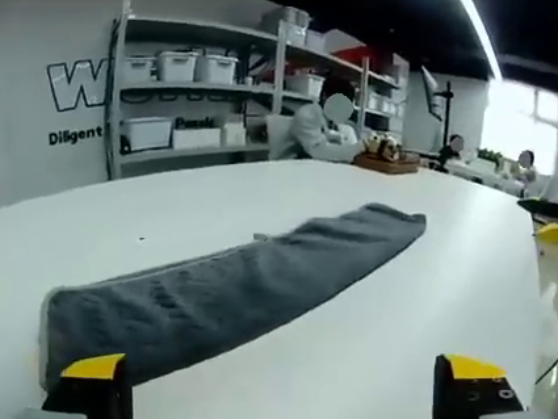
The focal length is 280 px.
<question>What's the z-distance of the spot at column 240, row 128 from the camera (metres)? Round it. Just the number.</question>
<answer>2.72</answer>
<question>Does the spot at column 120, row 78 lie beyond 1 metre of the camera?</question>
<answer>Yes</answer>
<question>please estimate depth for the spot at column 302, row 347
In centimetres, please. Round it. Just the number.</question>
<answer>25</answer>
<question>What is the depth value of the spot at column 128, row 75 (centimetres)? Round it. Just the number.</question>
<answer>176</answer>
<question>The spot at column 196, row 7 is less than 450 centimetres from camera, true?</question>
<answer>Yes</answer>
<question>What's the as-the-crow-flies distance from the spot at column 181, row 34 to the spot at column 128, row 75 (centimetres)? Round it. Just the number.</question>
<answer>70</answer>
